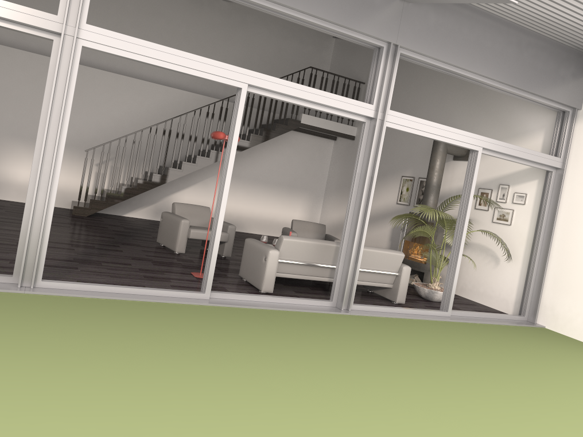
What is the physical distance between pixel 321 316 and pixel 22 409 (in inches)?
131

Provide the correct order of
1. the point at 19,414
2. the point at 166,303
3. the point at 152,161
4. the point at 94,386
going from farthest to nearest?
the point at 152,161 → the point at 166,303 → the point at 94,386 → the point at 19,414

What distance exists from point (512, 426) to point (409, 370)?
36.6 inches

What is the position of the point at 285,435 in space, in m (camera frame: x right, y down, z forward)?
(-0.03, 1.13, 2.70)

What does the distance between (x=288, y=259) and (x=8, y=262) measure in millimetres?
2991

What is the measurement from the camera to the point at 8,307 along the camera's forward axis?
3.88 metres

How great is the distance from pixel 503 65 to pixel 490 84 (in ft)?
0.92

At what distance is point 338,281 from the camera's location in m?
5.87

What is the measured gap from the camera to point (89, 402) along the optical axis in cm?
267

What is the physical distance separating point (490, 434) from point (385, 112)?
3565 mm

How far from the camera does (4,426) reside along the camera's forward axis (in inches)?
90.7

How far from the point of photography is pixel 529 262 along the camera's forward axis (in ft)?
24.1

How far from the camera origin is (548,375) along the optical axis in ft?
15.6

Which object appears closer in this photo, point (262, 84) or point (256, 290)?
point (262, 84)

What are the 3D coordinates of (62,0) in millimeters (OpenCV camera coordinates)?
(-1942, -1849, 4234)

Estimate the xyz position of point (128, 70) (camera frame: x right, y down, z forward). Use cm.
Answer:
(-380, -345, 1175)

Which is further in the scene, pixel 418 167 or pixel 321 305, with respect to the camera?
pixel 418 167

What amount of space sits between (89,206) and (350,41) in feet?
21.5

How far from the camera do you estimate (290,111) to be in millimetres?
13603

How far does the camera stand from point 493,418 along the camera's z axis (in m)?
3.47

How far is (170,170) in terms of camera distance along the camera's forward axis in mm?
10500

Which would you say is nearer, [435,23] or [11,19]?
[11,19]

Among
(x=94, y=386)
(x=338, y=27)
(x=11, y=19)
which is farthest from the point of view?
(x=338, y=27)
